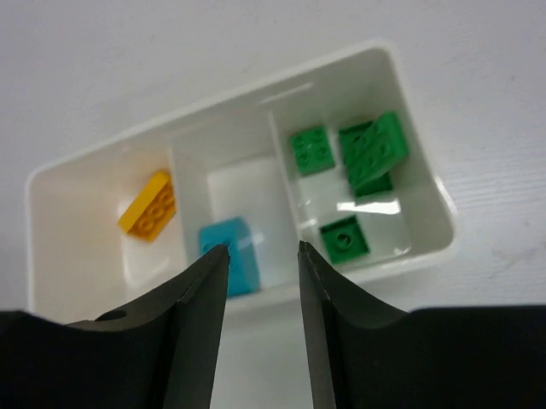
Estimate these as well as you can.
Operator: Distance-wise, which is closer to the fingertips: the orange-yellow brick at x=152, y=209 or the green brick at x=344, y=239?
Robot: green brick
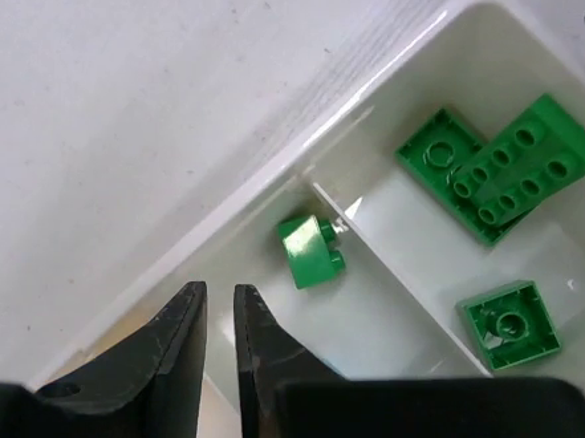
Operator: Distance-wise, which is closer to the fingertips: the green lego at x=507, y=320 or the green brick at x=543, y=151?
Robot: green brick
